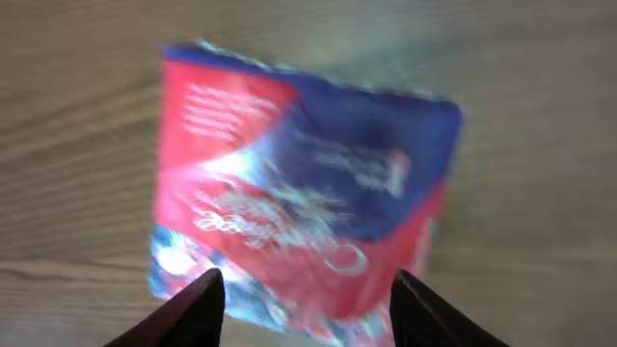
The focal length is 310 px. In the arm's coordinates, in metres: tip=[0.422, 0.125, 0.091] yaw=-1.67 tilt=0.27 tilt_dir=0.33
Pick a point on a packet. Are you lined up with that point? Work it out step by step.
Packet: at (255, 153)
Spot straight below the gripper: (325, 201)
Offset right in the image ≈ -0.025 m
Offset up in the image ≈ 0.037 m
Image right, in the arm's axes = (cos(yaw), sin(yaw)) = (cos(-1.67), sin(-1.67)) = (-0.099, -0.995)
Image up, in the arm's axes = (-sin(yaw), cos(yaw)) = (0.995, -0.099)
Move = offset right * image right + offset up * image up = -0.025 * (-0.099, -0.995) + 0.037 * (0.995, -0.099) = (0.039, 0.021) m
Goal = tip + move = (0.422, 0.125) + (0.039, 0.021) = (0.461, 0.146) m
Distance to move = sqrt(0.039^2 + 0.021^2) = 0.044 m
Lined up (within 0.02 m)? 0.044 >= 0.02, so no
